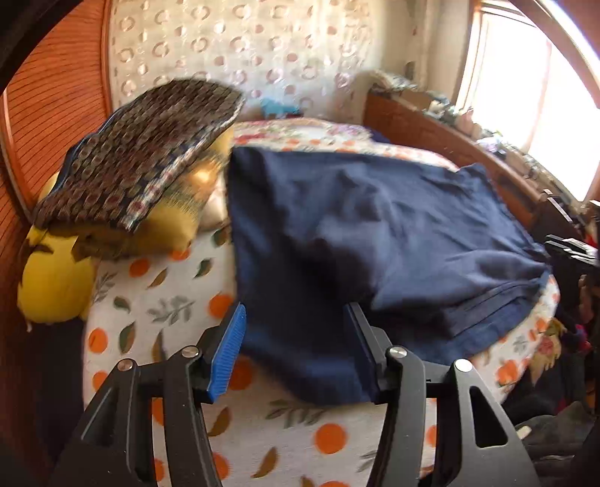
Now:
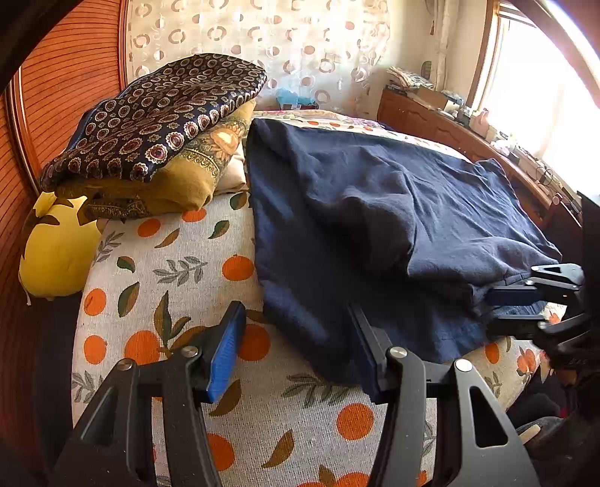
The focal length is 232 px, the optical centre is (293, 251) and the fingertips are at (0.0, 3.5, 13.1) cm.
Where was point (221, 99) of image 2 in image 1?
[197, 135]
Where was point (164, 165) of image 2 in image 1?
[145, 217]
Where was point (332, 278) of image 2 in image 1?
[306, 313]
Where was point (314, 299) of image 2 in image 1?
[293, 333]
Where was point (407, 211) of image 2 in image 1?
[380, 240]
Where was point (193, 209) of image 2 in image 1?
[178, 249]
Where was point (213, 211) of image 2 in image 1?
[197, 249]
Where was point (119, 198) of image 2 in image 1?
[108, 242]
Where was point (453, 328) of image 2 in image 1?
[427, 350]
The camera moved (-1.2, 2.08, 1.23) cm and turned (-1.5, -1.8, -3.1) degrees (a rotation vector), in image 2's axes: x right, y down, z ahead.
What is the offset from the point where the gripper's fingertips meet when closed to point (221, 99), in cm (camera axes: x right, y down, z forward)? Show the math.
Same point in image 1: (197, 135)
Lens distortion: too large to triangulate
Depth: about 16.7 cm
Right of the camera: about -6.4 cm
Down from the camera: about -13.7 cm
Offset = (right, down, depth) - fingertips = (-6.4, -13.7, 16.7) - (0.0, 3.5, 13.1) = (-6.4, -17.2, 3.6) cm
Between the fingers? no
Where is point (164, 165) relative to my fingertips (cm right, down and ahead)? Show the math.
Same point in image 1: (145, 217)
Lens distortion: too large to triangulate
Depth: about 11.6 cm
Right of the camera: about -7.7 cm
Down from the camera: about -5.2 cm
Offset = (right, down, depth) - fingertips = (-7.7, -5.2, 11.6) - (0.0, 3.5, 13.1) = (-7.7, -8.7, -1.5) cm
Between the fingers? no
